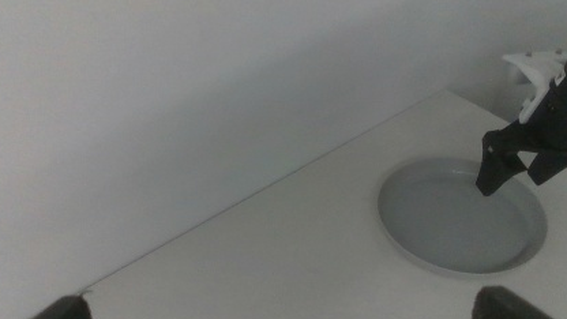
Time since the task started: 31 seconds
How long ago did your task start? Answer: 31 seconds ago
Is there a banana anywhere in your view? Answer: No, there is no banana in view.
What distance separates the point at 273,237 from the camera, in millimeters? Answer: 742
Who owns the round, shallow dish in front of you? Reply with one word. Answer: Unknown
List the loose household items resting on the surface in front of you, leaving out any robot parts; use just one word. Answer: Dish
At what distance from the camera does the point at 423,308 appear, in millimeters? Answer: 651
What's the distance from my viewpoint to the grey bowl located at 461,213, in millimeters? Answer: 742
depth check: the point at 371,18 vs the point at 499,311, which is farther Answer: point at 371,18
